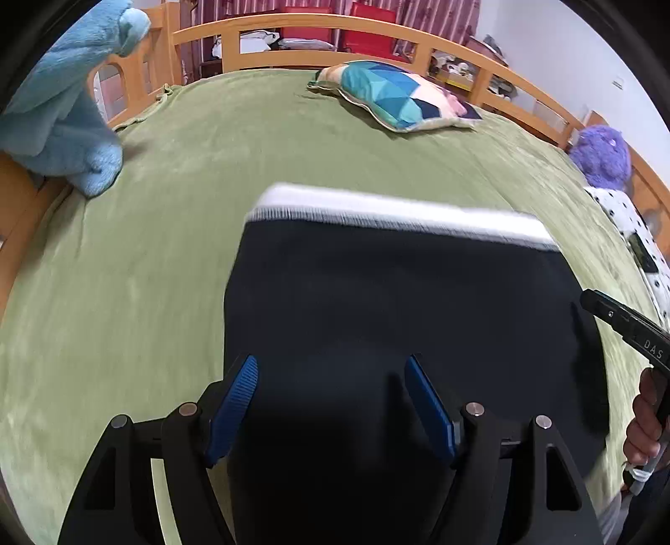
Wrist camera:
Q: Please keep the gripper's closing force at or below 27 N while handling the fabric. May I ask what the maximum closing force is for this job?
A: The maximum closing force is 27 N.
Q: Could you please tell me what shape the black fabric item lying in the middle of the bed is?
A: It is roughly rectangular, with a straight white band along its far edge.
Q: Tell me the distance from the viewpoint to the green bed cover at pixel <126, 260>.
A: 8.1 inches
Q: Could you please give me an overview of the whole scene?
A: A bed with a green cover and a wooden frame fills most of the view, with a black fabric item with a white band lying on it. A colorful geometric pillow and fuzzy blue and purple items are around the edges of the bed. Two black gripper fingers with blue pads reach in from the bottom, and a hand holds a black device at the right.
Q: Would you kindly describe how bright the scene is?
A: Brightly and evenly lit
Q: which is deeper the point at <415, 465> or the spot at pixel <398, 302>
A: the spot at pixel <398, 302>
